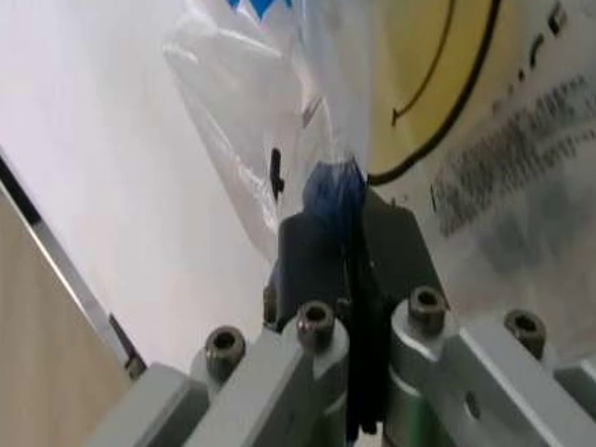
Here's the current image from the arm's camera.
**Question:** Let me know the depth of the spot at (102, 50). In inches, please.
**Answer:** Approx. 22.1 in

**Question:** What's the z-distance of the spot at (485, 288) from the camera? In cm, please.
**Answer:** Approx. 32.4 cm

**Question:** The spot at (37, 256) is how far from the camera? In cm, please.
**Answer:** Approx. 201.8 cm

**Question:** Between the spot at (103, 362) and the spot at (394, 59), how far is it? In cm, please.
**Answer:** Approx. 200.5 cm

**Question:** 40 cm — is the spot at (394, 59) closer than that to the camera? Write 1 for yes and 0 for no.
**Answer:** 1

